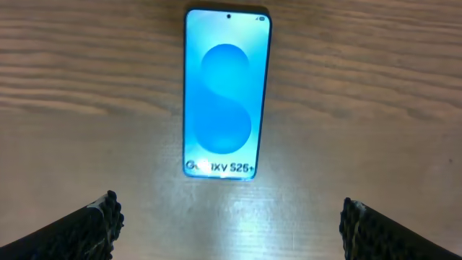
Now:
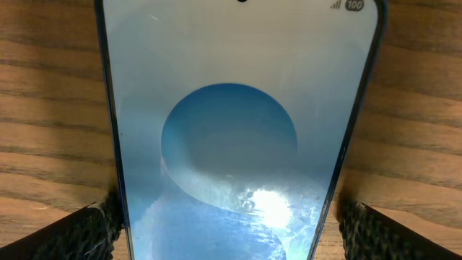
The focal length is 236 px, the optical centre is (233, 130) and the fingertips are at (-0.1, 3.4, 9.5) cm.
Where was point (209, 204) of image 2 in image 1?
[218, 94]
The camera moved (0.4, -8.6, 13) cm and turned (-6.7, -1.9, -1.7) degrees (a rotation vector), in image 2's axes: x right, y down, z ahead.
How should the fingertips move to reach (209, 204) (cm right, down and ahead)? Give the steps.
Match in image 1: (218, 94)
Lens distortion: small
With the camera's turn undone = (218, 94) rotated by (6.7, 1.9, 1.7) degrees = (227, 65)
Parallax in y = 65 - 204 = -139 px
Pixels from centre = 65 - 130 = -65 px
Depth = (focal length × move down - pixels from centre × move ahead) / parallax = (236 × (-8.6) - (-65) × 13) / (-139) = (-2029.6 - (-845)) / (-139) = -1184.6 / (-139) = 8.5 cm
Right of the camera = (x - centre x) × depth / focal length = (209 - 233) × 8.5 / 236 = -0.9 cm
Down from the camera = (y - centre y) × depth / focal length = (204 - 130) × 8.5 / 236 = 2.7 cm
From the fingertips = (right, down, depth) - fingertips = (-0.9, 2.7, 8.5) - (-0.1, 3.4, 9.5) = (-0.8, -0.7, -1.0) cm
Between the fingers? maybe
